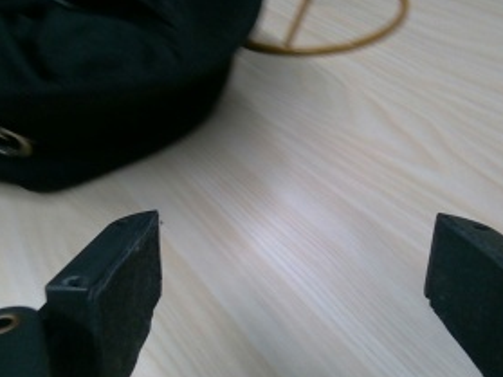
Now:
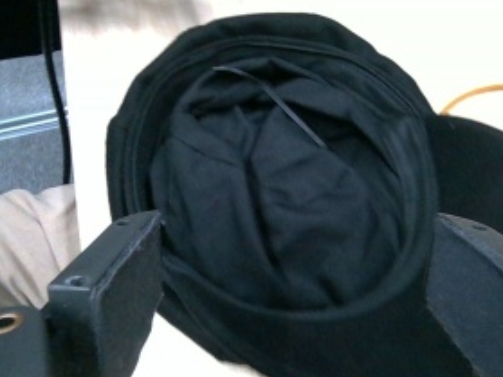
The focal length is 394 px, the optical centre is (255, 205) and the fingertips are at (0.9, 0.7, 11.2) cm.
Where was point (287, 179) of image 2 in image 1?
[68, 44]
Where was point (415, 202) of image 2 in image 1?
[189, 42]
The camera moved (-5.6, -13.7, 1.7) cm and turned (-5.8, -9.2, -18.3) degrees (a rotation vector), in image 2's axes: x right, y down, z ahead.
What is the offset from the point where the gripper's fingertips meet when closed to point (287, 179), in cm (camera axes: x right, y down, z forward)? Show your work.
In image 1: (68, 44)
Lens distortion: small
Corrected for the turn = (68, 44) rotated by (5.8, 9.2, 18.3) degrees = (197, -36)
Disparity in y = -36 - 179 = -215 px
Pixels from centre = -36 - 205 = -241 px
Depth = (focal length × move down - pixels from centre × move ahead) / disparity = (394 × (-13.7) - (-241) × 1.7) / (-215) = (-5397.8 - (-409.7)) / (-215) = -4988.1 / (-215) = 23.2 cm
Right of the camera = (x - centre x) × depth / focal length = (287 - 255) × 23.2 / 394 = 1.9 cm
Down from the camera = (y - centre y) × depth / focal length = (179 - 205) × 23.2 / 394 = -1.5 cm
Offset = (right, down, depth) - fingertips = (1.9, -1.5, 23.2) - (0.9, 0.7, 11.2) = (1.0, -2.2, 12.0) cm
Between the fingers? no
